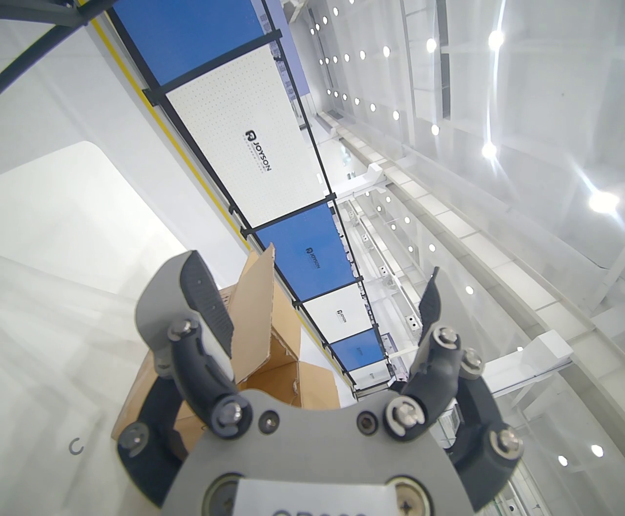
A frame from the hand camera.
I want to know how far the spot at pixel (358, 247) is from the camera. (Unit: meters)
7.377 m
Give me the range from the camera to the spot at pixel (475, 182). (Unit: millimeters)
4841 mm
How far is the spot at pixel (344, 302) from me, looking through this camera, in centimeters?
408.8 cm
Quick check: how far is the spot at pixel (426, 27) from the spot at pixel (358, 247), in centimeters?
520.5 cm
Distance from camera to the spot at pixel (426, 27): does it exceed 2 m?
yes
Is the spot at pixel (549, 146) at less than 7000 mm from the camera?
yes
